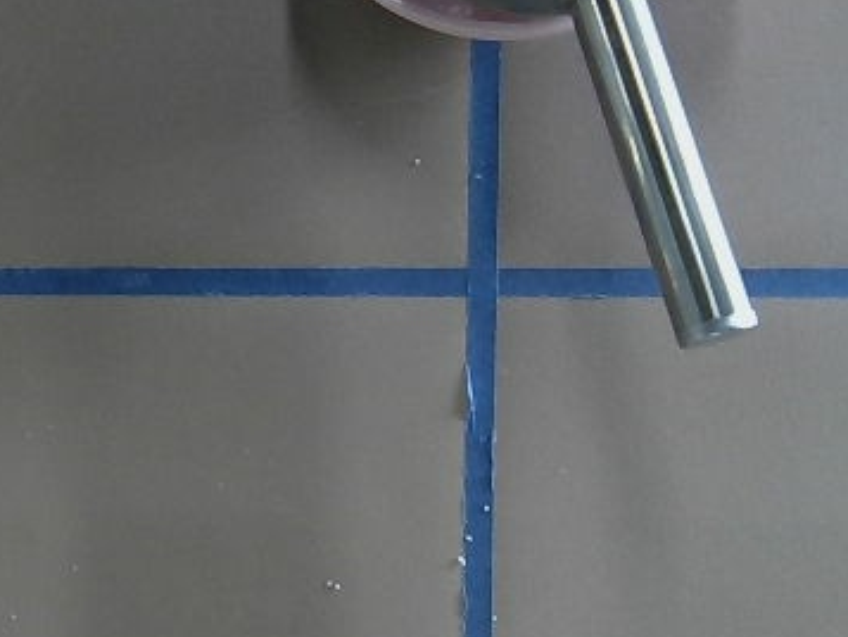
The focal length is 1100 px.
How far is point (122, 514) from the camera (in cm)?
38.2
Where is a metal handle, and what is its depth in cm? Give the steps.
Pixel: (687, 248)
Endpoints: (622, 169), (694, 145)
Size in pixels = √((694 − 622)² + (169 − 145)²) = 76 px
Real size ≈ 1.8 cm
Distance = focal length × real size / size in pixels = 1100 × 1.8 / 76 = 26.1 cm
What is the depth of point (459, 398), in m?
0.37
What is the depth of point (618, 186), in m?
0.37
